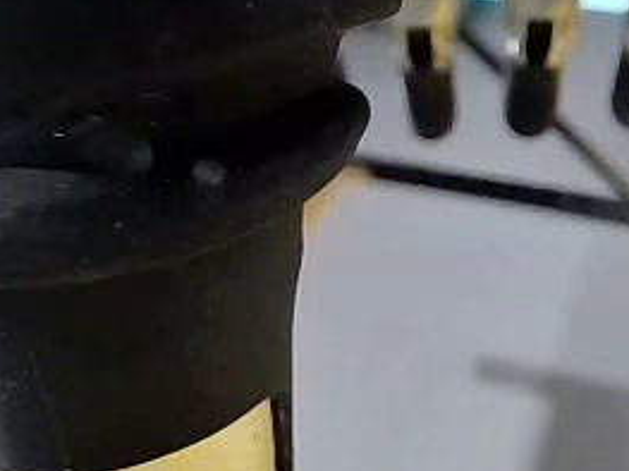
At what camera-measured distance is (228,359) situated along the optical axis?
0.072 meters

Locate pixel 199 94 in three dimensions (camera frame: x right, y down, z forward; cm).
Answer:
(-0.9, -1.1, 5.9)

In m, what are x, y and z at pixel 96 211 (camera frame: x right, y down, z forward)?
(-0.016, -0.002, 0.058)

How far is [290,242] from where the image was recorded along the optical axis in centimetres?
7.5

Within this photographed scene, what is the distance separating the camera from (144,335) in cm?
6.6

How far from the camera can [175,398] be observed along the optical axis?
0.071m

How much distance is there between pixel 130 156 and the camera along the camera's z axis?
5.9 centimetres

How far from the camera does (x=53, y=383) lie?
0.067 m

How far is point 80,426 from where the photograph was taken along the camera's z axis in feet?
0.230

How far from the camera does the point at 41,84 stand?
0.176 ft

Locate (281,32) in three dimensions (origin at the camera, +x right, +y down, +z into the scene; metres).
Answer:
(-0.002, -0.016, 0.060)

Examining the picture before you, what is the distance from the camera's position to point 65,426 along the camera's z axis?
0.070 meters
